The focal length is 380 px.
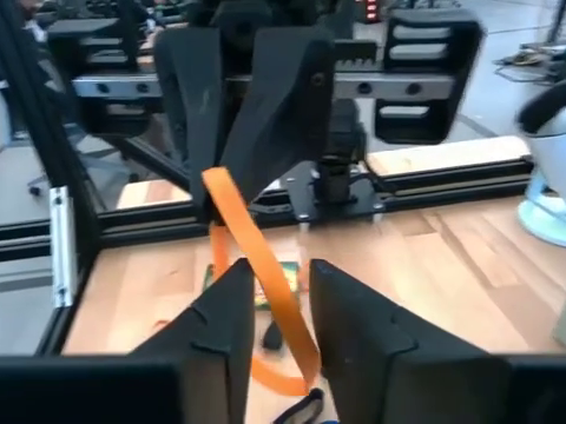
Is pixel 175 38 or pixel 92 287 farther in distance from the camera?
pixel 92 287

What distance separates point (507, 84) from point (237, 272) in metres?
4.16

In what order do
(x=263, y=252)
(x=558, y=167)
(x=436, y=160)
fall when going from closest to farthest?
(x=263, y=252)
(x=558, y=167)
(x=436, y=160)

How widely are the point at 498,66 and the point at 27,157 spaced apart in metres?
4.39

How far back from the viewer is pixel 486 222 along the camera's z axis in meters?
0.55

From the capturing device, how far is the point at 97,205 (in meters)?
0.53

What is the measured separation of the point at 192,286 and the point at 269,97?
0.37 meters

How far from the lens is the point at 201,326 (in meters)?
0.07

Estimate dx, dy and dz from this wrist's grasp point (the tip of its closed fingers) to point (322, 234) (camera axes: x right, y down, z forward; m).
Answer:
(0.053, 0.014, 0.430)

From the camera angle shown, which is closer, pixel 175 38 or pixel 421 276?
pixel 175 38

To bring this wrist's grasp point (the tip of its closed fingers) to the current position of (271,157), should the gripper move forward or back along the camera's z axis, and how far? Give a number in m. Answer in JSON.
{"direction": "forward", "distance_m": 0.030}

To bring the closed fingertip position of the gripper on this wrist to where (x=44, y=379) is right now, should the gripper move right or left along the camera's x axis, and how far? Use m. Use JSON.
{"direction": "left", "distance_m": 0.023}

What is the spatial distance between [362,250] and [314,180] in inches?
5.13

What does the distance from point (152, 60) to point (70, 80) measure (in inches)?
2.05

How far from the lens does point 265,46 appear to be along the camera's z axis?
0.14 metres

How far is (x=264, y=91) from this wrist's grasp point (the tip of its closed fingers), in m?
0.07

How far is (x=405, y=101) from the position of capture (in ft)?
0.58

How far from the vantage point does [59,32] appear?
6.10 inches

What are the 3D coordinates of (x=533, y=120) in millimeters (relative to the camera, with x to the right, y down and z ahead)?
(301, -110, 485)

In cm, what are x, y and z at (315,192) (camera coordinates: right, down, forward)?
(4.7, -2.9, 57.3)

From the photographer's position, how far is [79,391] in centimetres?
3.4

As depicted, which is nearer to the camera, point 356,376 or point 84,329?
point 356,376

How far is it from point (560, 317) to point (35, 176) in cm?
301.8

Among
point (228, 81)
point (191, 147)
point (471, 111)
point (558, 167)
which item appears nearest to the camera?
point (191, 147)

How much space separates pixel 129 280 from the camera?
0.48 metres

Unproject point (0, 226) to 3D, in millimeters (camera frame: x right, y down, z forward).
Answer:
(-439, 23, 556)

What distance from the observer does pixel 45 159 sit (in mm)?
446
